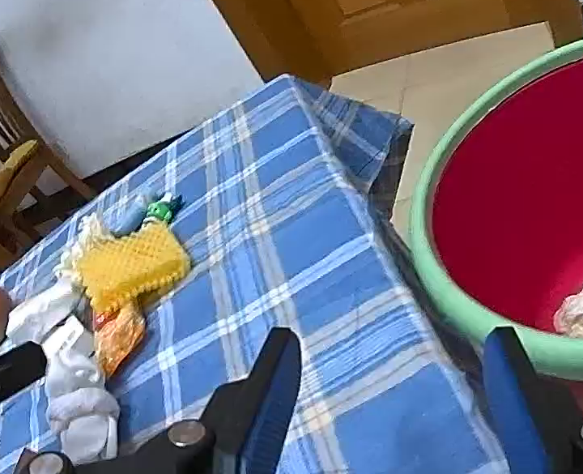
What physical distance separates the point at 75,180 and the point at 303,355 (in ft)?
6.419

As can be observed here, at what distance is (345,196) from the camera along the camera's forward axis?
316 millimetres

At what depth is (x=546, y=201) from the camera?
389 mm

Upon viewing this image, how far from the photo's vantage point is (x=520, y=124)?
0.342 meters

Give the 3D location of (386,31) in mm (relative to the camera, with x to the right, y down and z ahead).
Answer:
(299, -687, 1539)

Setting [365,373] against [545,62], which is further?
[545,62]

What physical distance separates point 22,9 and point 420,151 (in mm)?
1523

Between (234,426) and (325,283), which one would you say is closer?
(234,426)

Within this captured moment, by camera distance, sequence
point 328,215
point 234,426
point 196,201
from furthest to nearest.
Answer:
point 196,201 > point 328,215 > point 234,426

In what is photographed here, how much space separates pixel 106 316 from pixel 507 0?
1480 millimetres

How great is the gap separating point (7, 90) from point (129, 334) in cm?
182.4

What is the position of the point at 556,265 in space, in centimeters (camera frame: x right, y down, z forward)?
(25.6, 3.0, 43.4)

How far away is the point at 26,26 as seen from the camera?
5.162 ft

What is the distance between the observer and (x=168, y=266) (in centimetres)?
34.6

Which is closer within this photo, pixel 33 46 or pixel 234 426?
pixel 234 426

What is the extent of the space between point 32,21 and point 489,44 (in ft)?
5.323

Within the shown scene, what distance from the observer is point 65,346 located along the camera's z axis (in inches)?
13.70

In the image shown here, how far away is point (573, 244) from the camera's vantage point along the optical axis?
1.389 ft

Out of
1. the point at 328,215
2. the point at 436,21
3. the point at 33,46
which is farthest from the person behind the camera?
the point at 33,46

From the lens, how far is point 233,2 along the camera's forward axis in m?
1.350

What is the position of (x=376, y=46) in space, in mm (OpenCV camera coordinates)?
(273, -649, 1592)

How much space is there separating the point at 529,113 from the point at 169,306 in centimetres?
30.0

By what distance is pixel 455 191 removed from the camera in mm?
332
